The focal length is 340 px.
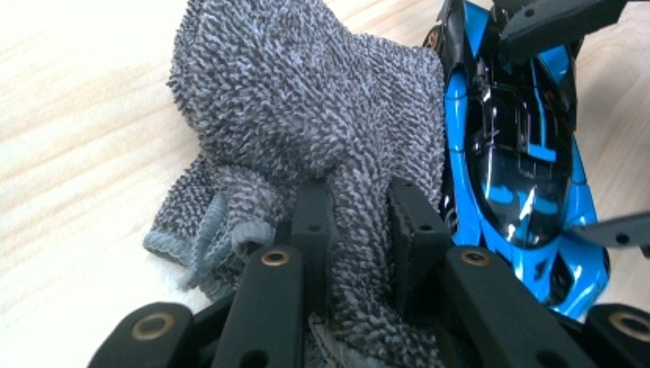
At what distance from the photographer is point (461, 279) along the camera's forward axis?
60 mm

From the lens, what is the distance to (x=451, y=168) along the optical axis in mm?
120

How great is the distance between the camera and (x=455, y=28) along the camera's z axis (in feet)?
0.469

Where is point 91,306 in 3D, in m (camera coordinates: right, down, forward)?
(-0.071, 0.037, 0.102)

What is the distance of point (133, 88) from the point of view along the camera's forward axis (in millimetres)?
131

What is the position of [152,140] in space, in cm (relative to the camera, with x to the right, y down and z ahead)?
(-6.4, -1.6, 12.5)

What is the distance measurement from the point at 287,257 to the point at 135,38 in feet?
0.415

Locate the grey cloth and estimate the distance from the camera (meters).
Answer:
[304,113], 0.080 meters

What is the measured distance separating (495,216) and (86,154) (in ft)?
0.471

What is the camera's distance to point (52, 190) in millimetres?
111

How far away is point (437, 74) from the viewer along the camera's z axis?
12.3cm

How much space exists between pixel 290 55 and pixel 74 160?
8.8cm

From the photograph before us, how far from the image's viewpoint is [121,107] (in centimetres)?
12.7

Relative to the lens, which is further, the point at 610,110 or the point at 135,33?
the point at 610,110

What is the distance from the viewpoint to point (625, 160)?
0.580 feet

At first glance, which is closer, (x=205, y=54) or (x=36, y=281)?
(x=205, y=54)

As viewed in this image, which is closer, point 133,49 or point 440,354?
point 440,354

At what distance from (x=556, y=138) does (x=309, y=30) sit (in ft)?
0.329
